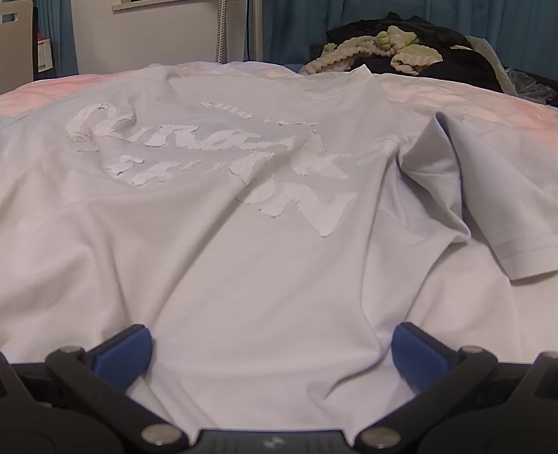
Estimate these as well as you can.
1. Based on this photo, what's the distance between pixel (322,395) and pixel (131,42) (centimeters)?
~185.7 centimeters
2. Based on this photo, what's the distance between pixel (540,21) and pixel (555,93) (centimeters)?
~35.3 centimeters
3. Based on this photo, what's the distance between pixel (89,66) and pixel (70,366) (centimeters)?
~198.1 centimeters
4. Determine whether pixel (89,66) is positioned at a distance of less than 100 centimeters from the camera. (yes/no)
No.
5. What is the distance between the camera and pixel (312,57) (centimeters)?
Roughly 143.4 centimeters from the viewpoint.
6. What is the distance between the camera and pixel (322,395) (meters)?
Approximately 0.119 meters.
